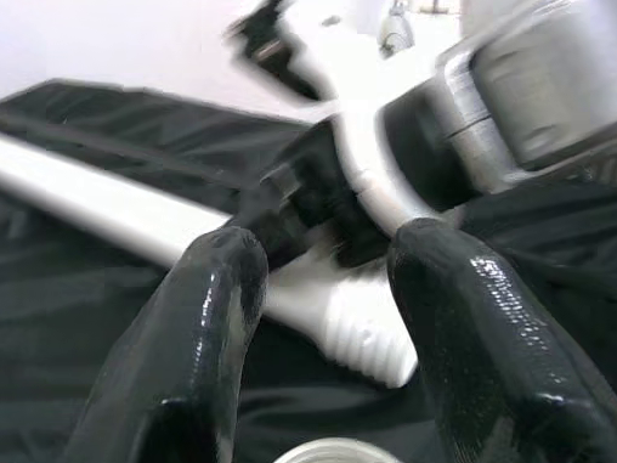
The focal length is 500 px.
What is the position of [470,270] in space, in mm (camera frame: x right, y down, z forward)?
(23, 6, 72)

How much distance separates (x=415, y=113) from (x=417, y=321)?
8.3cm

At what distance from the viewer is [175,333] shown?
0.204 ft

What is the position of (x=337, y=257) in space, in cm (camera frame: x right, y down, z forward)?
(1.1, 1.0, 19.2)

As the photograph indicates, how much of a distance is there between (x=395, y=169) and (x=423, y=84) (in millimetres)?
28

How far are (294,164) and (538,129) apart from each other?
0.07 metres

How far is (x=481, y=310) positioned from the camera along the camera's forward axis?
66 mm

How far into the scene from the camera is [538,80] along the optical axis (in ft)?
0.42

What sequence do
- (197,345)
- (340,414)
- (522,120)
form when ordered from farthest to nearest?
(340,414), (522,120), (197,345)

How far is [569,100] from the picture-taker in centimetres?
12.7

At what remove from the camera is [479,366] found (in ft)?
0.21

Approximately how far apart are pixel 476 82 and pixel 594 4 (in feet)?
0.10

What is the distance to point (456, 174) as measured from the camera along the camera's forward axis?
150 millimetres

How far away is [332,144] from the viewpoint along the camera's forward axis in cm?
16.1

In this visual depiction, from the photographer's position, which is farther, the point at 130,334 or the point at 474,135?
the point at 474,135

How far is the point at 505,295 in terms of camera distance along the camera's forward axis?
0.220 ft

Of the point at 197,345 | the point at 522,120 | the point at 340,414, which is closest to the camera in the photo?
the point at 197,345

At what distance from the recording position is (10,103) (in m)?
0.49

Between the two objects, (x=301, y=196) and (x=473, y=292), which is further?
(x=301, y=196)

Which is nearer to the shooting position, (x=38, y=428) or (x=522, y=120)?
(x=522, y=120)

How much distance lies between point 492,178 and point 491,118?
1.7 cm

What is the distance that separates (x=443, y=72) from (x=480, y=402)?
0.339 feet

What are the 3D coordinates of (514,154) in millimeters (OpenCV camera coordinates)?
(57, -21, 137)
